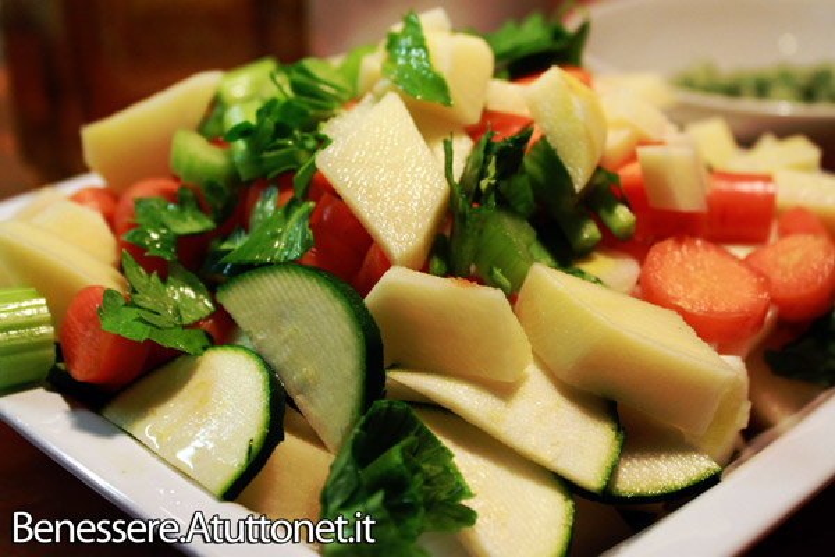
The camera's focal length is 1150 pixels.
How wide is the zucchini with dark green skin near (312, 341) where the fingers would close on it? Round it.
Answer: 2 centimeters
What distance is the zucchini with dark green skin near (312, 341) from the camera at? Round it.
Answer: 23 centimeters
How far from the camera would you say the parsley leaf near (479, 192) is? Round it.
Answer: 25 centimeters
